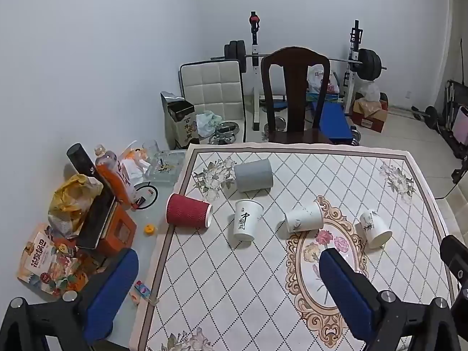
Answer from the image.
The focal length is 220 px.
**Question:** What would you say the width of the red ribbed cup seen at (188,216) is in mm?
**Answer:** Probably around 77 millimetres.

**Question:** Which is nearer to us in this shot, the barbell rack seen at (355,47) or the patterned tablecloth seen at (226,282)?
**Answer:** It's the patterned tablecloth.

**Question:** Between the grey cup seen at (253,175) and the dark wooden chair seen at (294,96), which is at greater depth?
**Answer:** That's the dark wooden chair.

**Question:** How long is the red ribbed cup seen at (188,216) in actual size in mm?
**Answer:** Around 115 millimetres, longest side.

**Question:** Based on this photo, what's the distance between the red ribbed cup seen at (188,216) and the grey cup seen at (253,175) in mm?
**Answer:** Roughly 205 millimetres.

